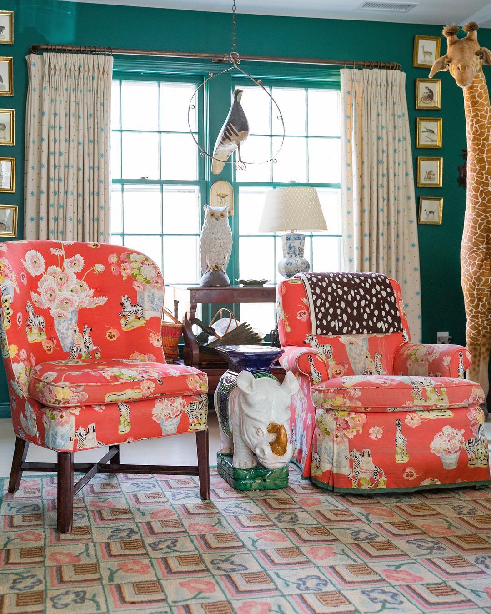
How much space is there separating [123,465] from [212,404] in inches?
71.9

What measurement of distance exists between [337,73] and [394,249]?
138cm

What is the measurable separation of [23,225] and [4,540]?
267 cm

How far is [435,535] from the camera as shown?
7.27 ft

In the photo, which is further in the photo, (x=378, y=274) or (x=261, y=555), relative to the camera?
(x=378, y=274)

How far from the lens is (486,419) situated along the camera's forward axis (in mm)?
4406

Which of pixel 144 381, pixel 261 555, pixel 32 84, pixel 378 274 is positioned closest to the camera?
pixel 261 555

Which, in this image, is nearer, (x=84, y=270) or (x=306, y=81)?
(x=84, y=270)

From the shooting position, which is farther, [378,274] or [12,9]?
[12,9]

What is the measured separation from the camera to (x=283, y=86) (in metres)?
4.86

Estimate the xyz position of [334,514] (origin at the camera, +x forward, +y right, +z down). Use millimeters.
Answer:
(2428, 335, 777)

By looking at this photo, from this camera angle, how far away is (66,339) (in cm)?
274

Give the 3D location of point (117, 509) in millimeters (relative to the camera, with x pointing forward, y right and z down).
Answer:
(2480, -490, 775)

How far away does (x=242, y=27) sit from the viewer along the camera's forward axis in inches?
184

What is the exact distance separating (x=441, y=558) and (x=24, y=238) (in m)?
3.30

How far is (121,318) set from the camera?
2852 mm

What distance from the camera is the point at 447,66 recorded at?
4.23 m

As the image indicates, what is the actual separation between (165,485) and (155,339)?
0.64m

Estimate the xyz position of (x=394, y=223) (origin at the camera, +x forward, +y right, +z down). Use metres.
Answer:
(4.70, 1.08, -0.61)

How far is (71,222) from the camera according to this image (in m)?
4.27

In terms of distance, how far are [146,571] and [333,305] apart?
1743mm

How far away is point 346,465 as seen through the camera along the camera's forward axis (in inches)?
104

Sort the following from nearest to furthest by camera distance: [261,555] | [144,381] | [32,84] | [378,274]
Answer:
[261,555] → [144,381] → [378,274] → [32,84]
